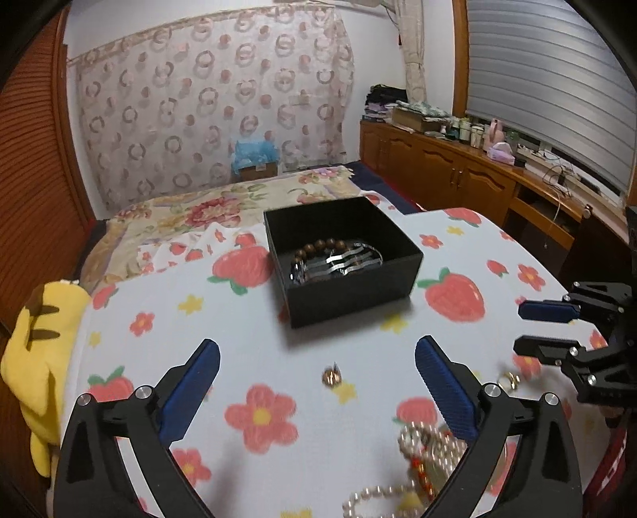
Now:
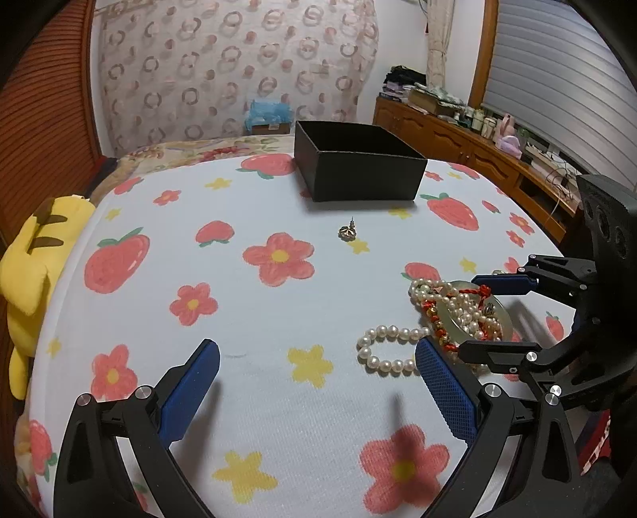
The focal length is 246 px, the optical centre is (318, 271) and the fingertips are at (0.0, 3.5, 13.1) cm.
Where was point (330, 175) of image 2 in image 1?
[306, 302]
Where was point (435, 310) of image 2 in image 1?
[423, 468]
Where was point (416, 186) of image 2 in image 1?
[412, 280]
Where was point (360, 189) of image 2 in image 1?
[344, 307]
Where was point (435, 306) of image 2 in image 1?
[423, 465]
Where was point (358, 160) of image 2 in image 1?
[337, 283]
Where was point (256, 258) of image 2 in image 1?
[238, 420]
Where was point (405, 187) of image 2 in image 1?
[399, 286]
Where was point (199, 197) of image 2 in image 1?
[173, 326]
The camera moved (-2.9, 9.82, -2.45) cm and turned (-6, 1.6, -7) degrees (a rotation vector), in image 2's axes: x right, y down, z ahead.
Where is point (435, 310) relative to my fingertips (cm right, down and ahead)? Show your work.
In image 1: (423, 468)
Lens distortion: too large to triangulate
Estimated depth ≈ 15.2 cm
Right of the camera ≈ 8.0 cm
Down from the camera ≈ 2.6 cm
From the fingertips = (right, down, depth) - fingertips = (8.0, 2.6, 15.2) - (0.0, 3.5, 13.1) = (8.0, -0.9, 2.1) cm
Between the fingers? no
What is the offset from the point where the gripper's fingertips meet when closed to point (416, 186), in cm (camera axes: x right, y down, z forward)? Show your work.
In image 1: (412, 280)
Lens distortion: too large to triangulate
Estimated depth ≈ 25.8 cm
Right of the camera ≈ 11.5 cm
Down from the camera ≈ -9.9 cm
From the fingertips = (right, down, depth) - fingertips = (11.5, -9.9, 25.8) - (0.0, 3.5, 13.1) = (11.5, -13.4, 12.7) cm
Between the fingers? no
